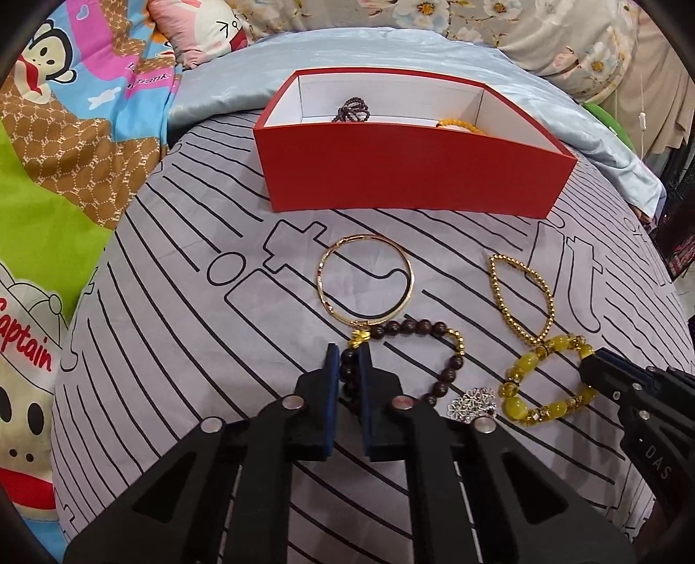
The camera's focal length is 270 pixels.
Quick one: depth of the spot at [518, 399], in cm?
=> roughly 10.8 centimeters
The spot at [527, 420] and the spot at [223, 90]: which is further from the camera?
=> the spot at [223, 90]
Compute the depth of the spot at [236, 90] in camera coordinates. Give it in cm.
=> roughly 27.0 centimeters
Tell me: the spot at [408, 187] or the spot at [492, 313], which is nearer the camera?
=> the spot at [492, 313]
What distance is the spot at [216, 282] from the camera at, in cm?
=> roughly 14.8 centimeters
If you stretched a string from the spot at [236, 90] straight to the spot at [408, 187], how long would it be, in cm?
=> roughly 29.4 centimeters
